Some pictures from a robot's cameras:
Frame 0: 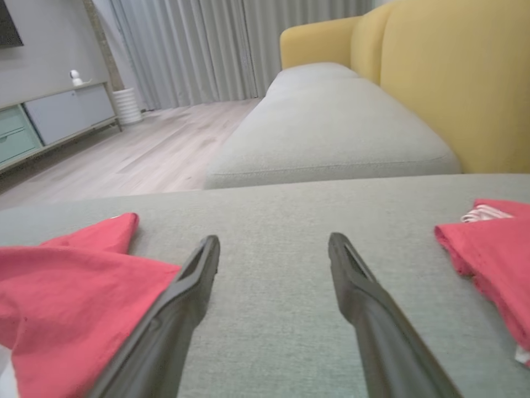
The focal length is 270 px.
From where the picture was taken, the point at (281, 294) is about 21.2 centimetres away.
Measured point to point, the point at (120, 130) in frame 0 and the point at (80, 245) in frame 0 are 309.4 centimetres apart.
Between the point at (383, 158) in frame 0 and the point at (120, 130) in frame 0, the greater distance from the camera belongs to the point at (120, 130) in frame 0.
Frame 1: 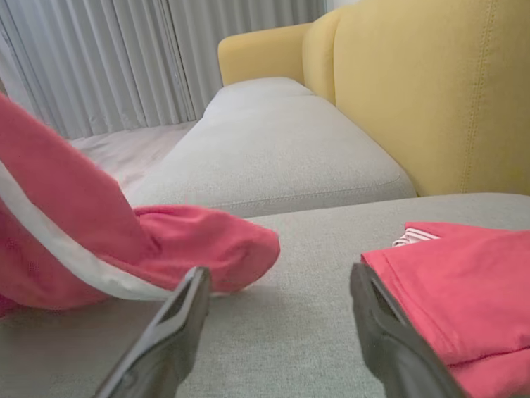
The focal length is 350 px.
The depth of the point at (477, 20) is 49.4 centimetres.
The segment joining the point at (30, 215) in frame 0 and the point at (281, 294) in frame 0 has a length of 48.1 centimetres.
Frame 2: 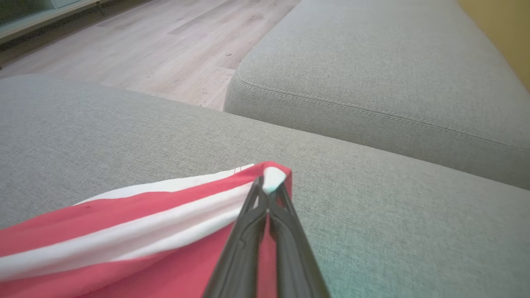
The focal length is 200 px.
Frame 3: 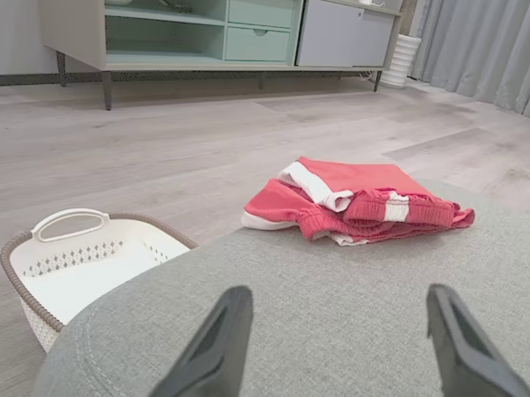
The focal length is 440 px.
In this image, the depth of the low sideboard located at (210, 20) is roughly 196.8 centimetres.
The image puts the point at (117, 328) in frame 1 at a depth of 25.8 centimetres.
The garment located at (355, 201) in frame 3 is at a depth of 34.5 centimetres.
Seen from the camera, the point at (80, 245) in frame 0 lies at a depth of 27.2 centimetres.
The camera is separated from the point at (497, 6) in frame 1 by 47.2 centimetres.
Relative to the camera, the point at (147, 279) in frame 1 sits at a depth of 21.8 centimetres.
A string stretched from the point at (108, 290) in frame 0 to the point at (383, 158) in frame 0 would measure 50.2 centimetres.
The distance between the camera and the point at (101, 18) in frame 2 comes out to 165.5 centimetres.
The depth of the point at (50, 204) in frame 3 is 111.3 centimetres.
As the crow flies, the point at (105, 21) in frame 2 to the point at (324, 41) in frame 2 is 209.9 centimetres.
